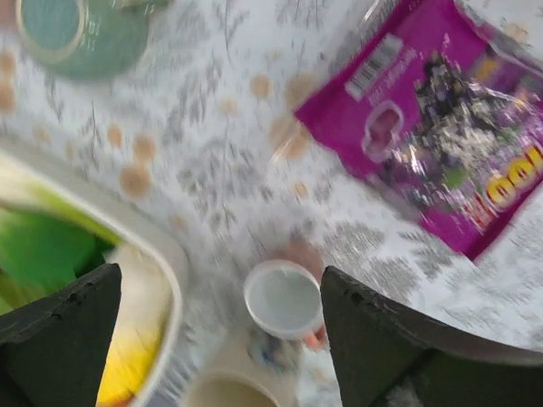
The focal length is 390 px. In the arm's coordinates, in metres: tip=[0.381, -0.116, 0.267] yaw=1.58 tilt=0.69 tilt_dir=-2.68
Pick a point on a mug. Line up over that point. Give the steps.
Mug: pixel (239, 403)
Where the gripper would land: (310, 177)
Offset right in the picture ~ -0.035 m
Offset up in the picture ~ -0.188 m
Picture right, in the arm's axes = (cos(yaw), sin(yaw)) = (cos(1.58), sin(1.58)) = (-0.009, 1.000)
Picture up, in the arm's axes = (-sin(yaw), cos(yaw)) = (-1.000, -0.009)
Move = offset right * picture right + offset up * picture up = -0.035 * (-0.009, 1.000) + (-0.188) * (-1.000, -0.009) = (0.188, -0.033) m
Target = tip + move = (0.381, -0.116) + (0.188, -0.033) = (0.569, -0.149) m
Distance to move = sqrt(0.188**2 + (-0.033)**2) = 0.191 m
Lined up before moving (within 0.02 m)? 0.191 >= 0.02, so no
